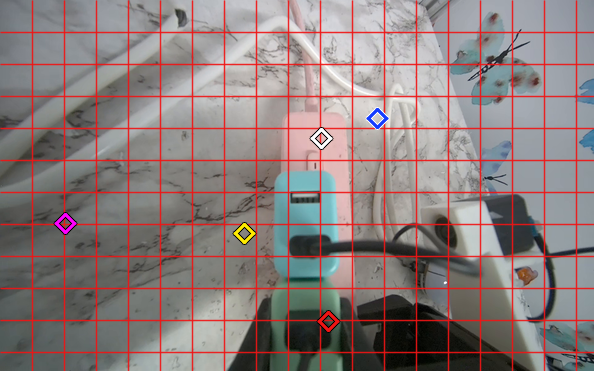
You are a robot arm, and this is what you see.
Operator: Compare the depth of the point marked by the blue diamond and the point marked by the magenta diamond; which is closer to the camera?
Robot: the point marked by the magenta diamond
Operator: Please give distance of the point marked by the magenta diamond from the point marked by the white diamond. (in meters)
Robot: 0.130 m
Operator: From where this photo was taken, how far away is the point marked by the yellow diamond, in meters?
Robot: 0.136 m
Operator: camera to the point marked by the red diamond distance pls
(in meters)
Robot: 0.071 m
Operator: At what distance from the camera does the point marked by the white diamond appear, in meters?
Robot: 0.123 m
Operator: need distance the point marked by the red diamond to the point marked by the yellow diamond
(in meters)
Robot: 0.081 m
